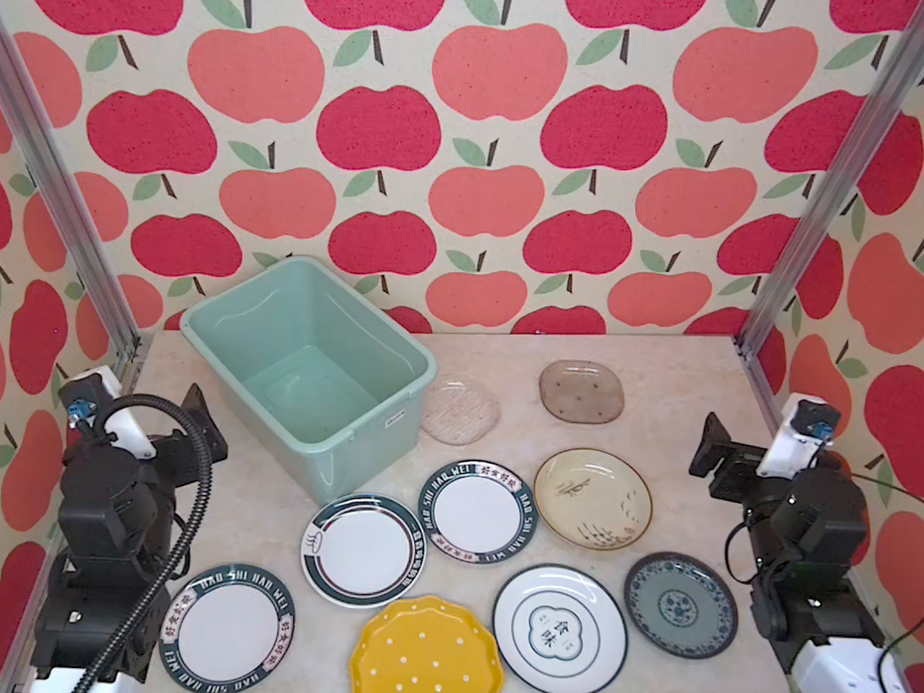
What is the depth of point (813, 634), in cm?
54.9
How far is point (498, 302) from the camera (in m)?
1.226
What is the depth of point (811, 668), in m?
0.547
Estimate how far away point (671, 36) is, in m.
0.884
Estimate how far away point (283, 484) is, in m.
1.024
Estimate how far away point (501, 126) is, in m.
0.975
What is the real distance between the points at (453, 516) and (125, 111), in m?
0.764
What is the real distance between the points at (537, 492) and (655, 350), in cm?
42.5
